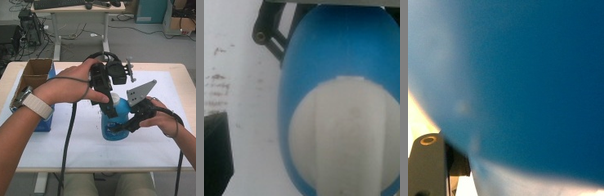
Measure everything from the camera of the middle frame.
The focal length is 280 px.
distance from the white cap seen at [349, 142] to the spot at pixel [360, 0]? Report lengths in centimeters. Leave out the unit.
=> 4.8
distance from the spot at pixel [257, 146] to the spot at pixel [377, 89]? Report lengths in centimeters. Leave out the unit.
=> 29.9
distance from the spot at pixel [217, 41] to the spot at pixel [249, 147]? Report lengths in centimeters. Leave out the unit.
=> 14.3
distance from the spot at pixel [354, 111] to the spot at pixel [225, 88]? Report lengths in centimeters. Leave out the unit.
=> 31.5
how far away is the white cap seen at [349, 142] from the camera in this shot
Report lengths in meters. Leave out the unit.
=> 0.076
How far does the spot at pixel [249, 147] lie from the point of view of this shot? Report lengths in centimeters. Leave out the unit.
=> 36.3
